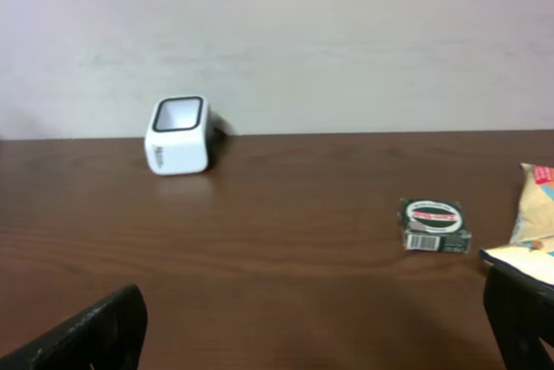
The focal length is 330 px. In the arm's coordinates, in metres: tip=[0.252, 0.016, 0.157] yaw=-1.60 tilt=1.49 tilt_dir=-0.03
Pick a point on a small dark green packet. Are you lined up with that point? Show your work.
Small dark green packet: pixel (434, 231)
Going straight down, the gripper lands: below the image
Offset right in the image ≈ 0.124 m
Offset up in the image ≈ 0.204 m
Image right, in the arm's axes = (cos(yaw), sin(yaw)) = (cos(-1.60), sin(-1.60)) = (-0.029, -1.000)
Image up, in the arm's axes = (-sin(yaw), cos(yaw)) = (1.000, -0.029)
Move = offset right × image right + offset up × image up = 0.124 × (-0.029, -1.000) + 0.204 × (1.000, -0.029) = (0.200, -0.130) m
Goal = tip + move = (0.252, 0.016) + (0.200, -0.130) = (0.452, -0.114) m
Distance to move = √(0.200² + (-0.130)²) = 0.239 m
Lined up (within 0.02 m)? 0.239 ≥ 0.02, so no
